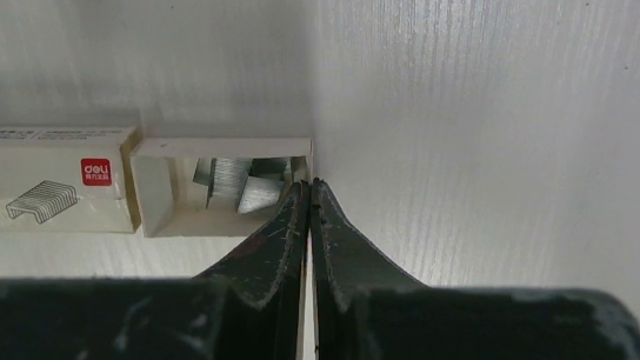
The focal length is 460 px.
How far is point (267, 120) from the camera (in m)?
0.145
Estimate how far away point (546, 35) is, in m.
0.135
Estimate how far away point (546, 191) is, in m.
0.159
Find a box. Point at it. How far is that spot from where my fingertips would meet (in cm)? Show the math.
Where the fingertips would meet: pixel (310, 191), depth ≈ 14.9 cm
Box: pixel (18, 178), depth ≈ 13.4 cm
Ahead = object depth - fingertip depth = 13.4 - 14.9 = -1.5 cm
Right of the fingertips ≈ -8.5 cm
Down from the fingertips ≈ -0.6 cm
Distance = √(ahead² + right² + down²) = √((-1.5)² + (-8.5)² + (-0.6)²) = 8.7 cm
